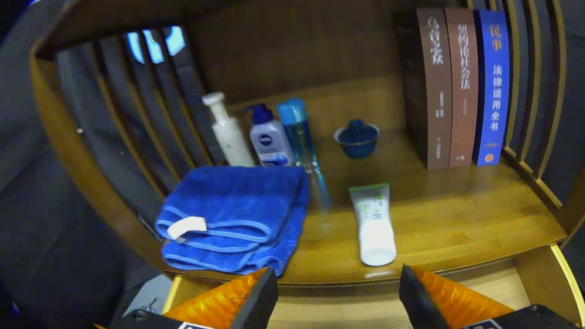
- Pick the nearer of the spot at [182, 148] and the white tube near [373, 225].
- The white tube near [373, 225].
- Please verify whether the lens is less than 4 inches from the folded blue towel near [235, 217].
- No.
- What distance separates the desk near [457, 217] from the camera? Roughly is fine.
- 10 inches.
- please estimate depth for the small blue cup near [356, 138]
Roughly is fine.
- 15 inches.
